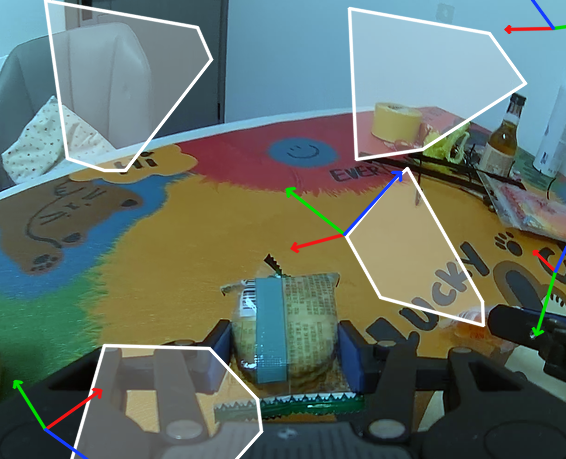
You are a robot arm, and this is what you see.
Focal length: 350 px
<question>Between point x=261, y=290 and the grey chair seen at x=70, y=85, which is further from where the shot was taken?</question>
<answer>the grey chair seen at x=70, y=85</answer>
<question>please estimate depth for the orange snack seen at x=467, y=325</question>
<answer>20 cm</answer>
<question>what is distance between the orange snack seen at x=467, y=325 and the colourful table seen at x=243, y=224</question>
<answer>21 cm</answer>
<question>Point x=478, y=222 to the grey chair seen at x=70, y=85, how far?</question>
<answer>100 cm</answer>
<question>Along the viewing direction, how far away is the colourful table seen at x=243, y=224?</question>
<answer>33 cm</answer>
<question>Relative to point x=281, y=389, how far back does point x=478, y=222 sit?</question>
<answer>25 cm</answer>
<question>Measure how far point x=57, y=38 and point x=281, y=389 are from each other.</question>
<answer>107 cm</answer>
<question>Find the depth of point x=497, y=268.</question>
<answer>31 cm</answer>
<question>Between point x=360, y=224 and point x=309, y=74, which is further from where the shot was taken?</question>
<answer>point x=309, y=74</answer>
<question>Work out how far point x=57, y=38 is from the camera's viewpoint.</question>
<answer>72 cm</answer>
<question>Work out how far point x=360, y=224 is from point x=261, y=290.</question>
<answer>21 cm</answer>
